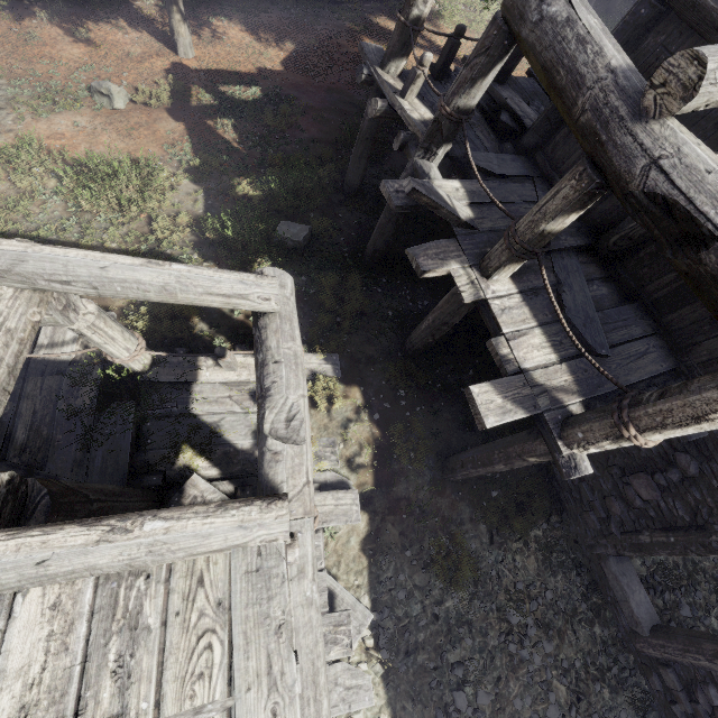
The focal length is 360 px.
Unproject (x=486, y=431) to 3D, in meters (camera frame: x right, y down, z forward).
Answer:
(2.34, 1.33, 6.59)

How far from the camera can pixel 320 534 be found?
5.31m

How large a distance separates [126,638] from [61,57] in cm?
1393

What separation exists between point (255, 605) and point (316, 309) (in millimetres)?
5361

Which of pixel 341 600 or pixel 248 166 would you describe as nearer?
pixel 341 600

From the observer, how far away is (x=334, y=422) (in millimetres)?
6203

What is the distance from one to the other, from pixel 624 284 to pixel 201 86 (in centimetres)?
1174

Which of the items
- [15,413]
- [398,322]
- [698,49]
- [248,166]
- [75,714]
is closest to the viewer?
[75,714]

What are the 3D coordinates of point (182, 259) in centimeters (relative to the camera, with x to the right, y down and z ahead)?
(-360, -202, 732)

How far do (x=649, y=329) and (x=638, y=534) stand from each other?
3240 mm

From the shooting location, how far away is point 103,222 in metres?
7.52

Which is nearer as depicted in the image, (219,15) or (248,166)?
(248,166)

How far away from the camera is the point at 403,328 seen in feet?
24.0

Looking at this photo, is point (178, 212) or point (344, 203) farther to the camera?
point (344, 203)

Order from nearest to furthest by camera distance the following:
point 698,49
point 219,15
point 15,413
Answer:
1. point 698,49
2. point 15,413
3. point 219,15

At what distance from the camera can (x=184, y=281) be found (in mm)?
3502

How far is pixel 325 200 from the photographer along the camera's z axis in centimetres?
891

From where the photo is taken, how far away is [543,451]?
4297mm

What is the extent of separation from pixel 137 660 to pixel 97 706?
0.26 metres

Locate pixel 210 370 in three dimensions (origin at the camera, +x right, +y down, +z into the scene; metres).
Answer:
(-2.46, 0.20, 5.95)

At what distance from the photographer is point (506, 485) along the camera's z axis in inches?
247

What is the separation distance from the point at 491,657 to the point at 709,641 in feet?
10.1

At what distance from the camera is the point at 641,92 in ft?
9.89
